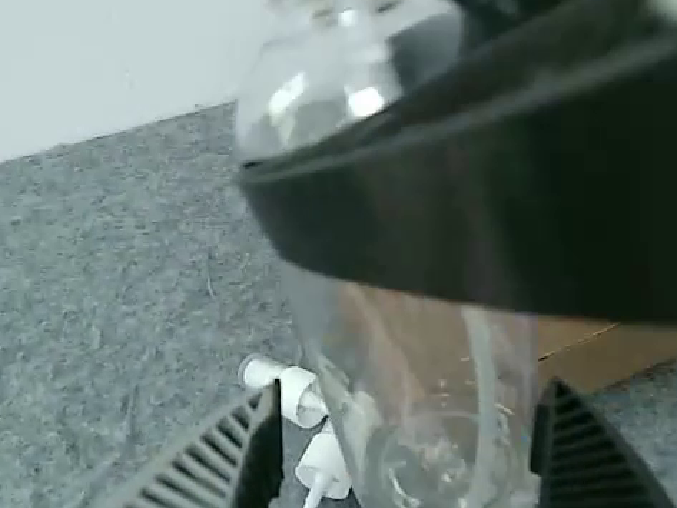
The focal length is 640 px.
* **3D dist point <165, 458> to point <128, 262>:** 265 mm
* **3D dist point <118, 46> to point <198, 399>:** 257 mm
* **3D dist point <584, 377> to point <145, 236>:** 239 mm
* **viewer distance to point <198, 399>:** 282 mm
